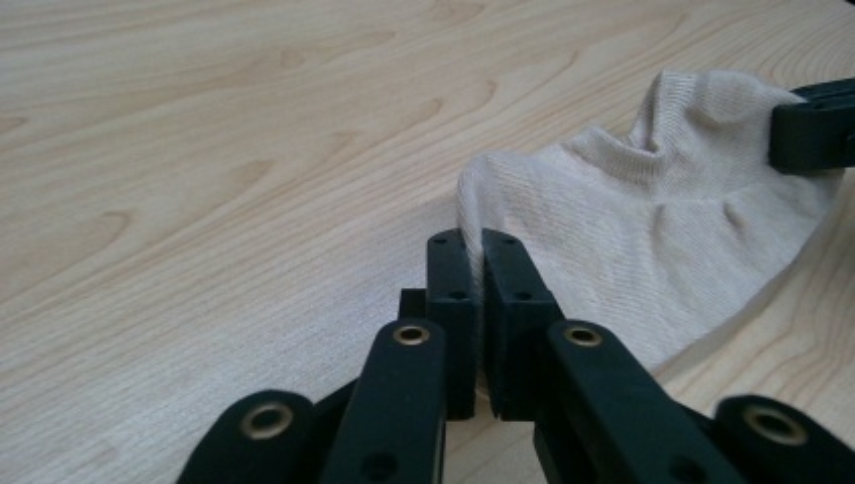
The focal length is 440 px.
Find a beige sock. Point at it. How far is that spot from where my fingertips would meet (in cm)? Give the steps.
Where the fingertips would meet: pixel (465, 271), depth: about 11.4 cm
Beige sock: pixel (660, 222), depth: about 15.6 cm
Ahead = object depth - fingertip depth = 15.6 - 11.4 = 4.2 cm
Right of the fingertips: about 7.4 cm
Down from the fingertips: about -1.4 cm
Straight-line distance = sqrt(ahead^2 + right^2 + down^2) = sqrt(4.2^2 + 7.4^2 + (-1.4)^2) = 8.6 cm
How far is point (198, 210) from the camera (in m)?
0.152
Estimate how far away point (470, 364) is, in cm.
8.1
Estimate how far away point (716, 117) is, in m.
0.161
